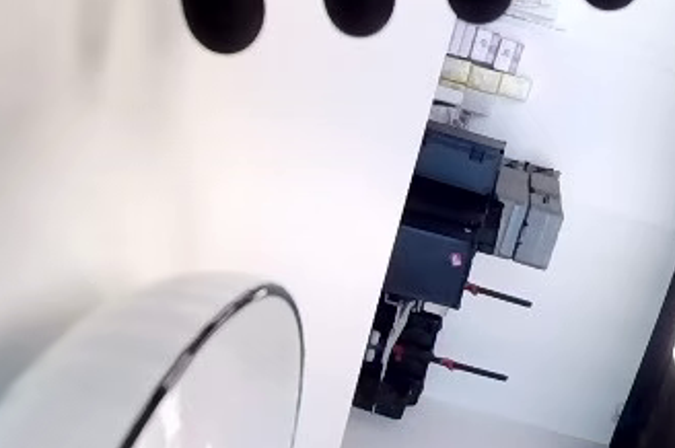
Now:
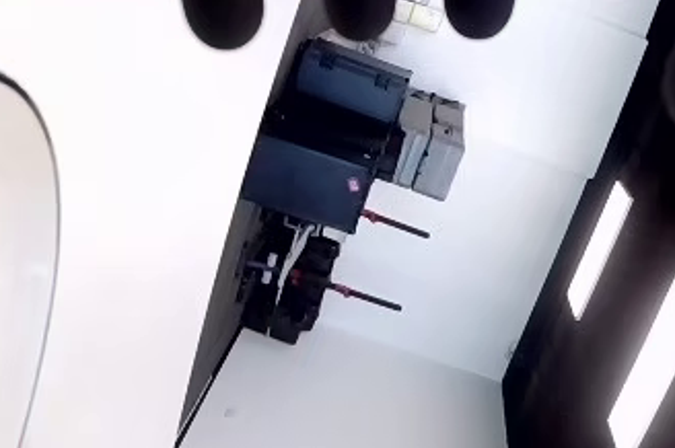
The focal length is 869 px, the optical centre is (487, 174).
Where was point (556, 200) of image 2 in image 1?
[656, 260]
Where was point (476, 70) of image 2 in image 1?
[567, 136]
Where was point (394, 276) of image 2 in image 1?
[498, 346]
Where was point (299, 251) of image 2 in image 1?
[401, 327]
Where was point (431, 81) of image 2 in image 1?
[525, 150]
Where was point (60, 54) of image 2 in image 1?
[255, 199]
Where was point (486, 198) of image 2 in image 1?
[586, 263]
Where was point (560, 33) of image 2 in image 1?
[650, 93]
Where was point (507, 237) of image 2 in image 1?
[609, 301]
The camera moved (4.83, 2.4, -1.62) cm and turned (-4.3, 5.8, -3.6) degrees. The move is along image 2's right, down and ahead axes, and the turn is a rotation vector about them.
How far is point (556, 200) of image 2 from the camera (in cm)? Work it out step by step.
In image 1: (656, 260)
Lens distortion: small
Without the rotation = (656, 260) rotated by (4.3, -5.8, 3.6) degrees = (562, 201)
Shift in x = 562 − 556 = 6 px, too small to triangulate
Estimated depth ≈ 513.2 cm
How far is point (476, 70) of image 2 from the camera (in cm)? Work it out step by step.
In image 1: (567, 136)
Lens distortion: small
Without the rotation = (567, 136) rotated by (4.3, -5.8, 3.6) degrees = (483, 73)
Shift in x = 483 − 476 = 7 px, too small to triangulate
Estimated depth ≈ 473.5 cm
